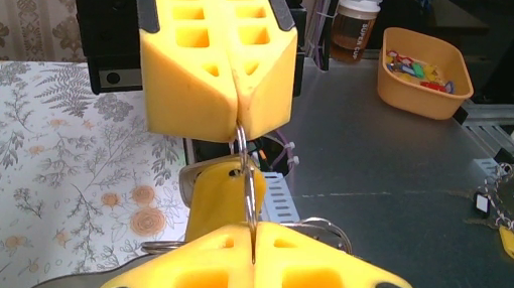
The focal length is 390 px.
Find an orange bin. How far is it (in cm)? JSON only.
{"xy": [437, 105], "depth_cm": 69.5}
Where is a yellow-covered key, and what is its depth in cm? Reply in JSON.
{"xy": [218, 195], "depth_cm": 11.5}
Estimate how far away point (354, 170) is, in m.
0.581
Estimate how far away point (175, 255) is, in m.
0.074
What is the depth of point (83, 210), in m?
0.452
